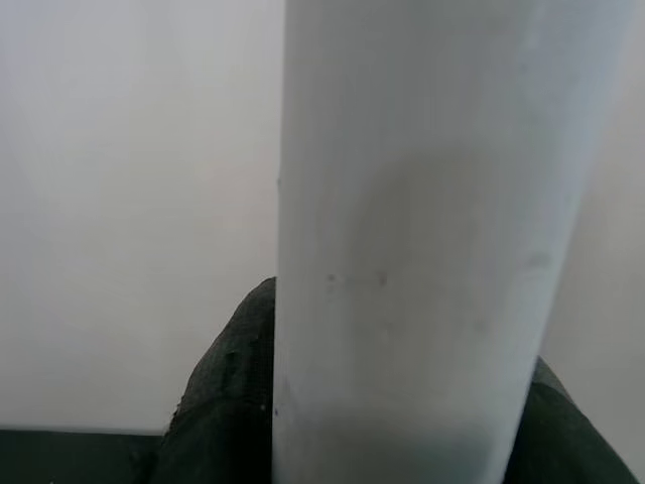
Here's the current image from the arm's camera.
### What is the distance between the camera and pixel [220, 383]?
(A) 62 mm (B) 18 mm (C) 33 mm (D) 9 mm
A

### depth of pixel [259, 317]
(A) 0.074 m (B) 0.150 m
A

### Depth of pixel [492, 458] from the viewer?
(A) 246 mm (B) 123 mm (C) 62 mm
C

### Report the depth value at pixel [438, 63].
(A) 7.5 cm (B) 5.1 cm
B

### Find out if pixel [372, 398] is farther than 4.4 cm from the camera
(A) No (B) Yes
B

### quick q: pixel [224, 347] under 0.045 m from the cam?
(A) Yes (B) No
B

